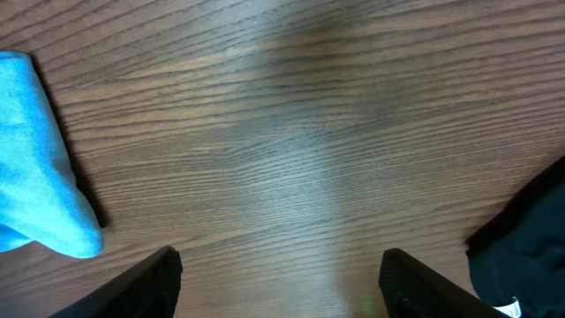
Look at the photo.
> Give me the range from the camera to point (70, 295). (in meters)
0.358 m
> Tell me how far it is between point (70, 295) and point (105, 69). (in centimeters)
31.4 cm
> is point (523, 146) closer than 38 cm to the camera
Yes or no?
Yes
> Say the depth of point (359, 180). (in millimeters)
243 mm
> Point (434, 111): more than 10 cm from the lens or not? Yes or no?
Yes
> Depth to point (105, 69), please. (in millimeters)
207 mm
